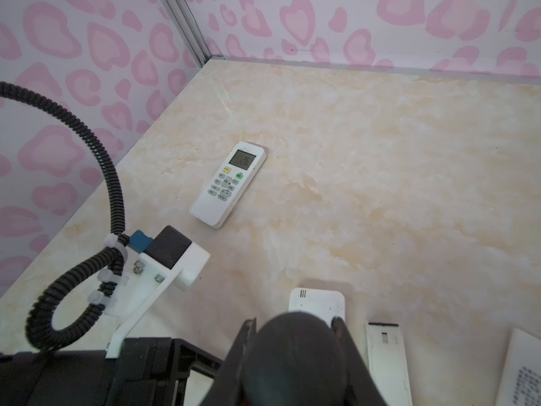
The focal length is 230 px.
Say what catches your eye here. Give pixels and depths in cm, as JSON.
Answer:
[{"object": "flat white cover plate", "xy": [386, 358], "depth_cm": 18.1}]

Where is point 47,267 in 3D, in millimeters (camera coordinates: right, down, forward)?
(-352, 95, 394)

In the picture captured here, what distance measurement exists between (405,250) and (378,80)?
27.1 cm

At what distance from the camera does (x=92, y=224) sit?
16.17 inches

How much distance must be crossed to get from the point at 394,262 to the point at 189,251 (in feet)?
0.664

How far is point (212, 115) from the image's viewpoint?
45.2 centimetres

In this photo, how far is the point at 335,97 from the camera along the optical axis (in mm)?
371

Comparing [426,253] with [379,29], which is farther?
[379,29]

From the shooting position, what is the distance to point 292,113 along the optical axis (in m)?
0.386

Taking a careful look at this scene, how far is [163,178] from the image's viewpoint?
0.410 metres

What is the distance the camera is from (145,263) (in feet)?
0.619

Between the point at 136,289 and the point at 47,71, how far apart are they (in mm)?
452

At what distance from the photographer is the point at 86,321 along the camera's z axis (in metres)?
0.161

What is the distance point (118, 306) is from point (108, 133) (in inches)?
18.17

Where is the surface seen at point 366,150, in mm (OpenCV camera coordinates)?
(134, -68, 305)

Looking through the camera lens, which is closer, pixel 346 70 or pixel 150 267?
pixel 150 267

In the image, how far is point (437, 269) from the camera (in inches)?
8.38

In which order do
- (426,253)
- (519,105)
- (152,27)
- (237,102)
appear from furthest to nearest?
(152,27) → (237,102) → (519,105) → (426,253)
